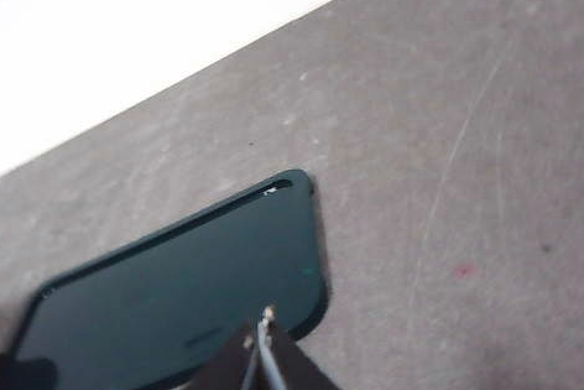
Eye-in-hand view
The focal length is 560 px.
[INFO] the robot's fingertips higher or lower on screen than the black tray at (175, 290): lower
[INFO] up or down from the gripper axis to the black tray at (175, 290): down
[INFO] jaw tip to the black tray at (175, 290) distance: 27 cm
